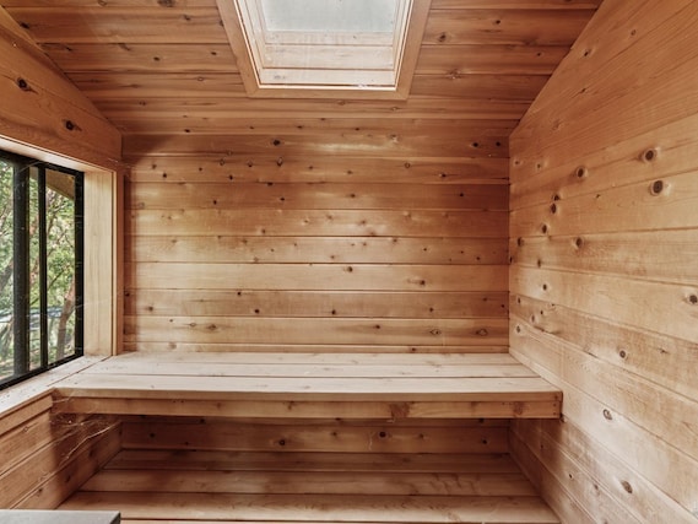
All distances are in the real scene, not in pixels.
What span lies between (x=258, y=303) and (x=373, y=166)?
927mm

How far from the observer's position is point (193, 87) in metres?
1.57

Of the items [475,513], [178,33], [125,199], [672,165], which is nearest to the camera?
[672,165]

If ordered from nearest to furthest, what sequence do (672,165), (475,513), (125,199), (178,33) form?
(672,165)
(178,33)
(475,513)
(125,199)

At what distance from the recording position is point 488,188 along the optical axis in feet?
6.32

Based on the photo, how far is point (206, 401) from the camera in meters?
1.46

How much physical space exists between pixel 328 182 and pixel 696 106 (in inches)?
54.2

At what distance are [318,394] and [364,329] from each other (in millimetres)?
554

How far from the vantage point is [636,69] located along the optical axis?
110 cm

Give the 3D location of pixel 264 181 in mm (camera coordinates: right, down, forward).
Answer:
(-438, -418, 1906)

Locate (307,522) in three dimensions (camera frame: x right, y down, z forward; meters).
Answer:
(-0.17, 1.06, 1.50)

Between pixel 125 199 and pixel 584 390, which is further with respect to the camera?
pixel 125 199

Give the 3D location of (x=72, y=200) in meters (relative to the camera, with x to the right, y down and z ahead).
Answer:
(-1.34, -0.30, 1.77)

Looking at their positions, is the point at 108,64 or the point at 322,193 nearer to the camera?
the point at 108,64

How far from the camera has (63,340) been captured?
173cm

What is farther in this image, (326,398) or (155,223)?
(155,223)

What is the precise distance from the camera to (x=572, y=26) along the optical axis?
4.28 feet

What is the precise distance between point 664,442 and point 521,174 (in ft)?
3.95

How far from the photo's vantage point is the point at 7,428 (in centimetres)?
126

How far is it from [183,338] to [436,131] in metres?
1.67

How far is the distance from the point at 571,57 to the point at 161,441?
8.43ft

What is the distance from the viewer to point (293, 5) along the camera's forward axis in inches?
57.9

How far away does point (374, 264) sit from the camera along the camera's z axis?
1922 millimetres
